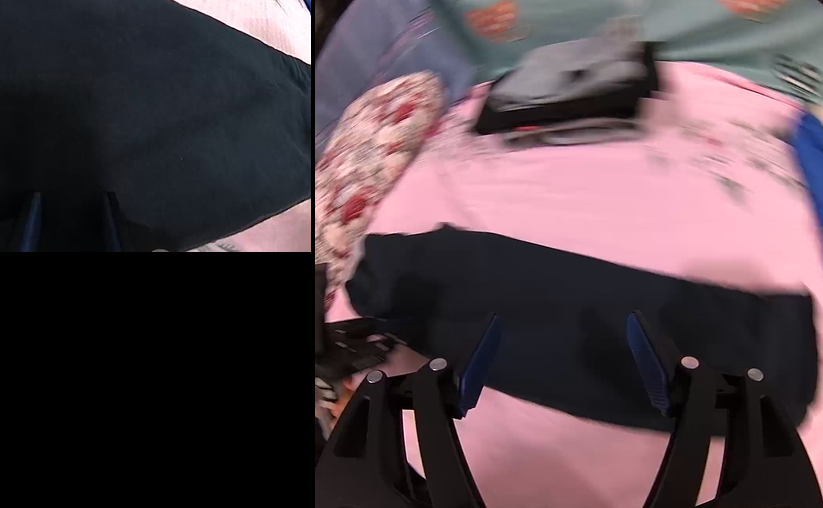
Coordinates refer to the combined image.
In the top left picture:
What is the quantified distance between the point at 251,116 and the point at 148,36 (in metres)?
0.090

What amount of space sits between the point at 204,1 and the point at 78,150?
221mm

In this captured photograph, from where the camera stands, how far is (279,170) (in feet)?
0.656

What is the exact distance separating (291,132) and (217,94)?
8.7 centimetres

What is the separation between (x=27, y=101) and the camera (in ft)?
0.403

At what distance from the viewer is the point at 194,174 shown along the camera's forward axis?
0.158 meters

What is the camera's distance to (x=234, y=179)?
17.2 centimetres

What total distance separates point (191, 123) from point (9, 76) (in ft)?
0.329

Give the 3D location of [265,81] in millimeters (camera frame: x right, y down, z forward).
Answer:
(89, -34, 225)

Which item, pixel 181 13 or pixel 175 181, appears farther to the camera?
pixel 181 13

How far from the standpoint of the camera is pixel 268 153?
200 mm

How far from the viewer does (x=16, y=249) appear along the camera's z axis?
0.242 ft

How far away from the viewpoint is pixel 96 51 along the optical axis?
0.493ft

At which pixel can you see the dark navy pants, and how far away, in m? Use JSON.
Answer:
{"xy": [20, 88], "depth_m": 0.123}

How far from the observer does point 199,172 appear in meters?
0.160

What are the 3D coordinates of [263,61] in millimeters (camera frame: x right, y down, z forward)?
(94, -53, 240)

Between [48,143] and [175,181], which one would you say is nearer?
[48,143]

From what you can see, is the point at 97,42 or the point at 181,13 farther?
the point at 181,13
